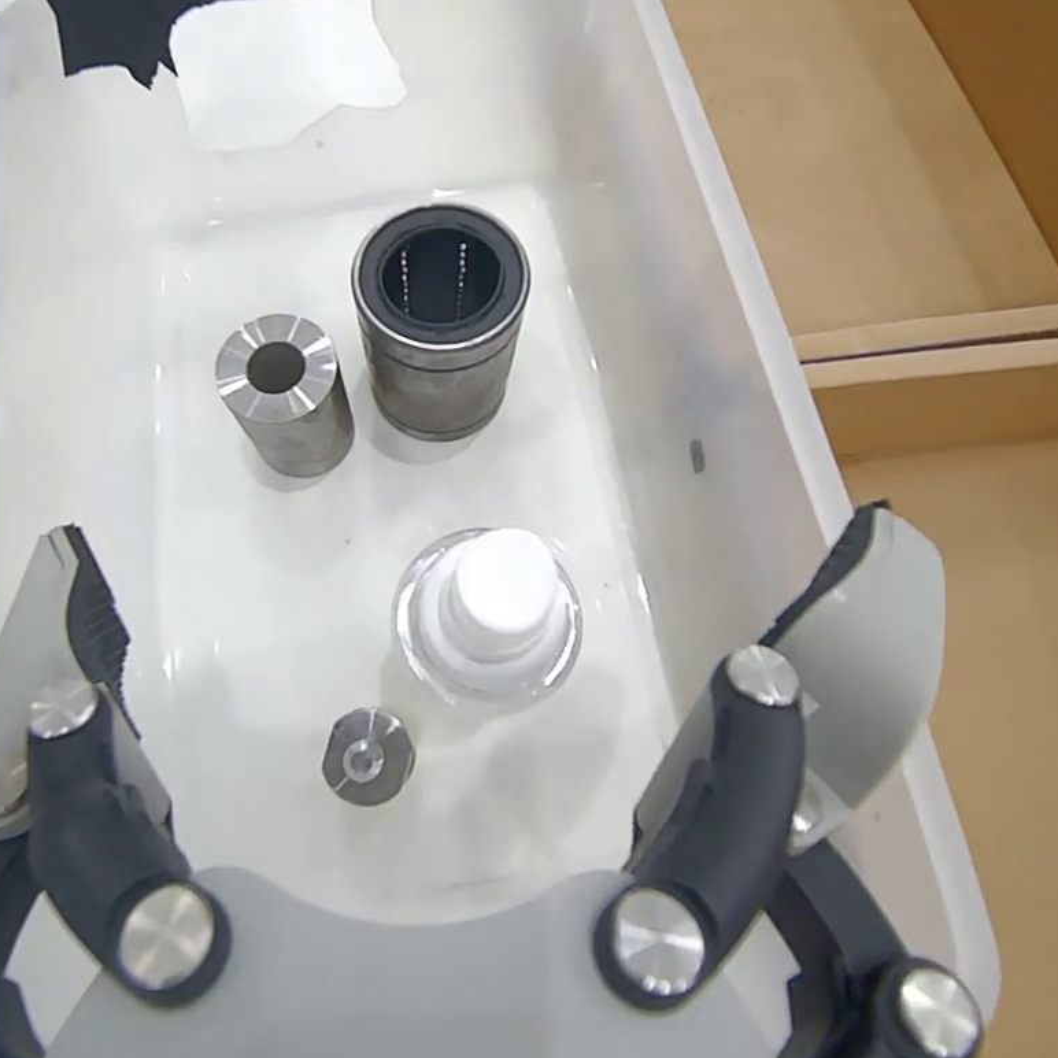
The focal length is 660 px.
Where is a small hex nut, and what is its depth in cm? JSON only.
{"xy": [369, 759], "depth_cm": 17.3}
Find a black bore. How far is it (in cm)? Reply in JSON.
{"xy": [443, 329], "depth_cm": 18.6}
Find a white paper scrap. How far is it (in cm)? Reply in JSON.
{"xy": [288, 73], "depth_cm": 22.2}
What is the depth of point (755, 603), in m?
0.170
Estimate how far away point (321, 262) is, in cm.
27.6
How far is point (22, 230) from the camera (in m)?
0.180
